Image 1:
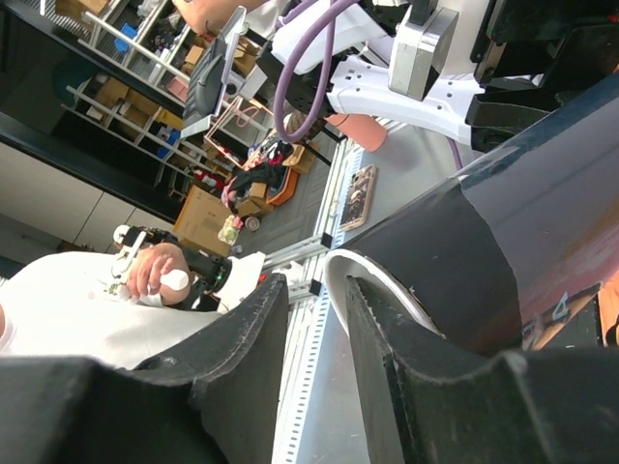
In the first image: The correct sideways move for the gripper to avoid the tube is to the left.
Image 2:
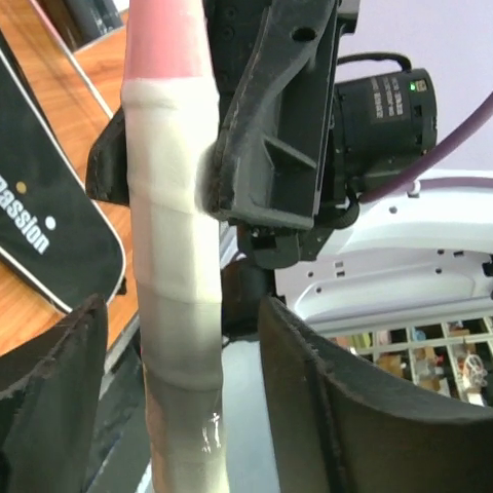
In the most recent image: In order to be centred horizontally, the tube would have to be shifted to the right.
